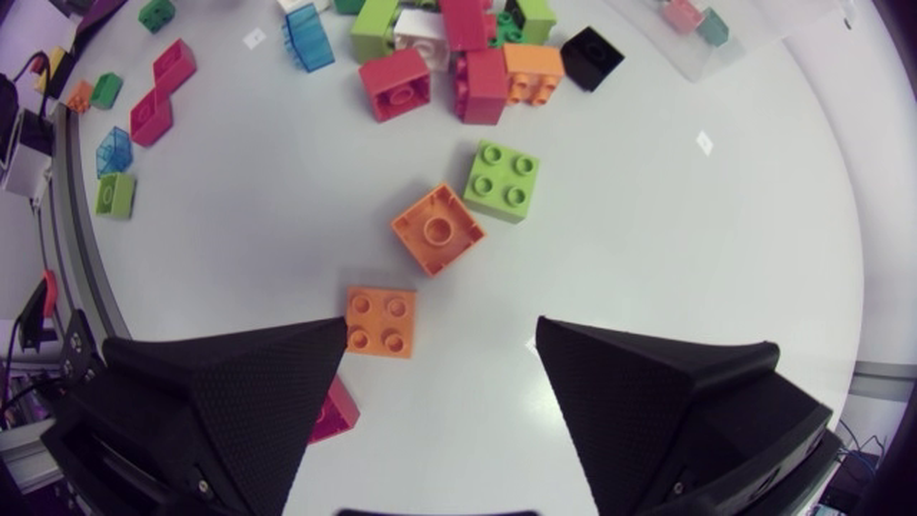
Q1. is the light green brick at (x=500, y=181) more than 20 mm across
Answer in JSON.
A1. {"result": true}

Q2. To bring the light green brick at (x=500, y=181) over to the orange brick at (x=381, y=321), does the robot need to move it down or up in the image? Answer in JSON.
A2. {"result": "down"}

